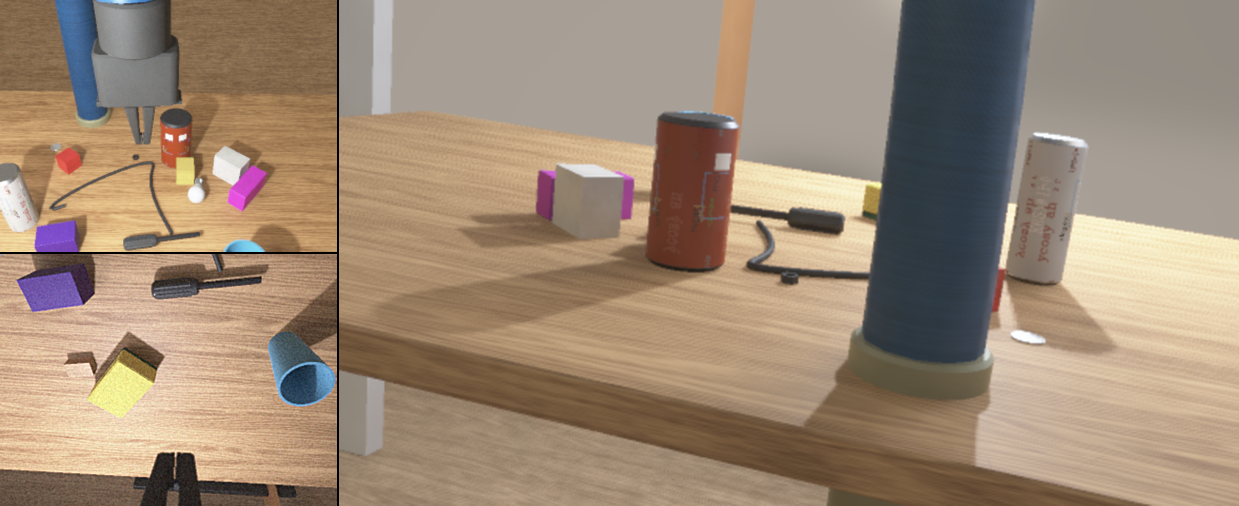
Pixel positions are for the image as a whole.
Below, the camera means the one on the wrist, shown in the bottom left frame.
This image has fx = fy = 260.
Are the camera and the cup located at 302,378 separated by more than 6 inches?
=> Yes.
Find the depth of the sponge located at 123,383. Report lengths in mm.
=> 386
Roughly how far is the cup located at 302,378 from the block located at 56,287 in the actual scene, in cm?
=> 32.3
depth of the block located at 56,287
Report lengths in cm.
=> 30.4
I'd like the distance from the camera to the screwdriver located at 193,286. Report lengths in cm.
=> 30.8
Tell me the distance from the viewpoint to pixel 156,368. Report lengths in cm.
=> 40.8
